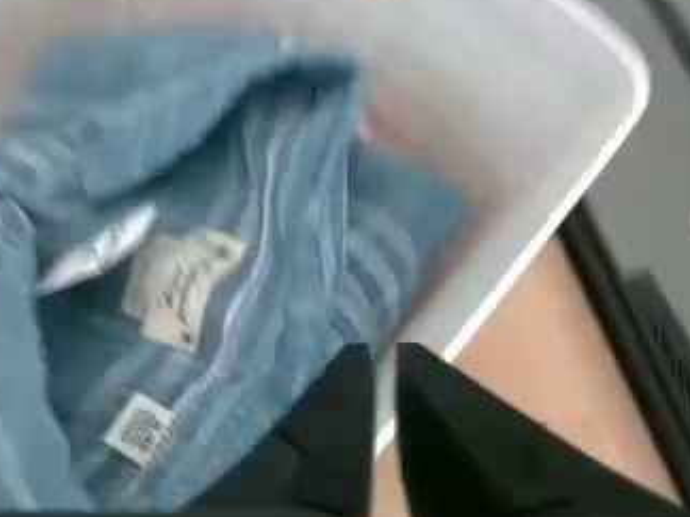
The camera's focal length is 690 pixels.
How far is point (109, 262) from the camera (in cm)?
27.5
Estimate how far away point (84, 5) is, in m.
0.42
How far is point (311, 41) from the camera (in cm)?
32.7
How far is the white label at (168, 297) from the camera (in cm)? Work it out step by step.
Real size ≈ 4.7 cm
Edges: (149, 338), (200, 233)
Apparent size = √((200 - 149)² + (338 - 233)²) = 117 px
Distance = focal length · real size / apparent size = 690 · 4.7 / 117 = 27.7 cm
